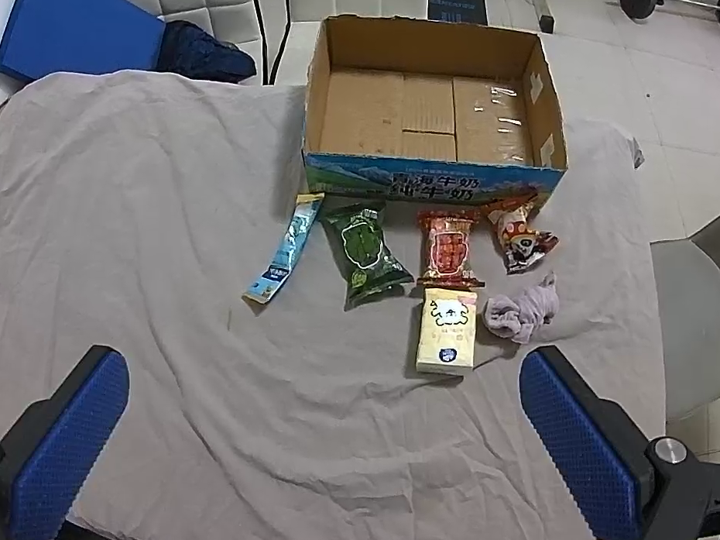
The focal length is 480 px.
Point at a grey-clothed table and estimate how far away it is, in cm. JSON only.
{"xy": [135, 239], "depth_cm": 60.9}
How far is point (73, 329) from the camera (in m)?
0.545
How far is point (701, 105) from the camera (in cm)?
157.8
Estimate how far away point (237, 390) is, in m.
0.508
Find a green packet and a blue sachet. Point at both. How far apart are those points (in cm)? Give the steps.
Green packet: pixel (365, 252), depth ≈ 55.7 cm
Blue sachet: pixel (282, 256), depth ≈ 57.5 cm
Difference in the image plane ≈ 9.9 cm
Depth difference = 57.5 - 55.7 = 1.8 cm
Straight-line distance = √(difference in the image plane² + depth difference²) = √(9.9² + 1.8²) = 10.1 cm
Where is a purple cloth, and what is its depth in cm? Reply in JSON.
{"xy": [526, 311], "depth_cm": 49.4}
